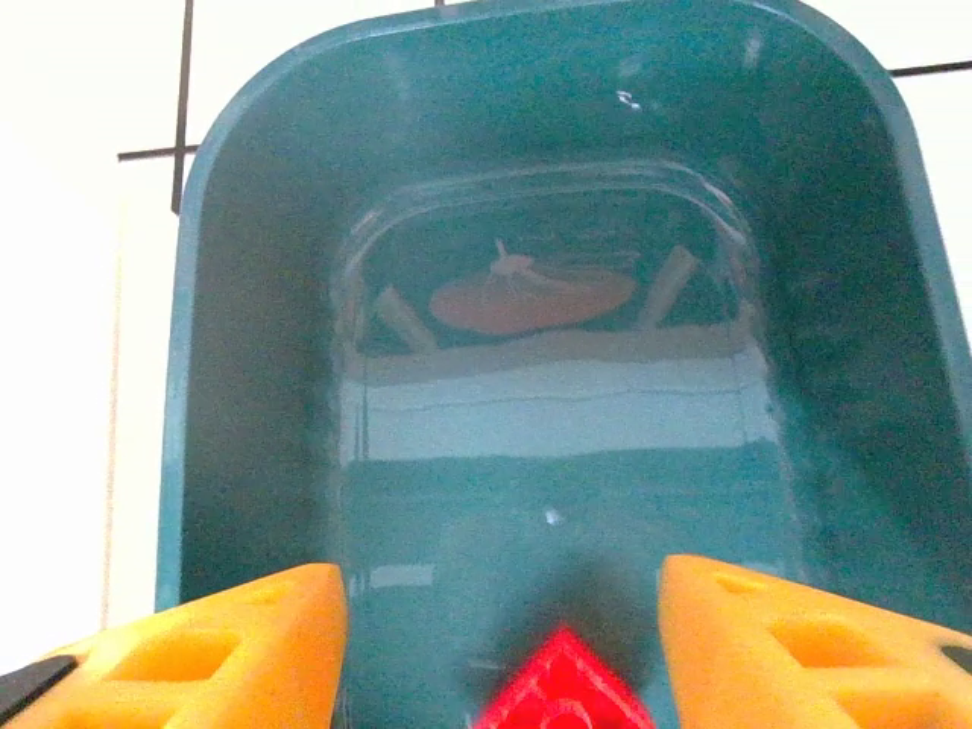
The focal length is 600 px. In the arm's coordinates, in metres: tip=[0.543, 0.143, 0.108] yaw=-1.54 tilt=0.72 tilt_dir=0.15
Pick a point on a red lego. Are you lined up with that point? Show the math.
Red lego: pixel (565, 690)
Spot straight below the gripper: (528, 561)
Offset right in the picture ≈ 0.009 m
Offset up in the picture ≈ -0.030 m
Picture right, in the arm's axes = (cos(yaw), sin(yaw)) = (cos(-1.54), sin(-1.54)) = (0.031, -1.000)
Picture up, in the arm's axes = (-sin(yaw), cos(yaw)) = (1.000, 0.031)
Move = offset right × picture right + offset up × picture up = 0.009 × (0.031, -1.000) + (-0.030) × (1.000, 0.031) = (-0.030, -0.010) m
Target = tip + move = (0.543, 0.143) + (-0.030, -0.010) = (0.513, 0.133) m
Distance to move = √((-0.030)² + (-0.010)²) = 0.032 m
Lined up (within 0.02 m)? 0.032 ≥ 0.02, so no
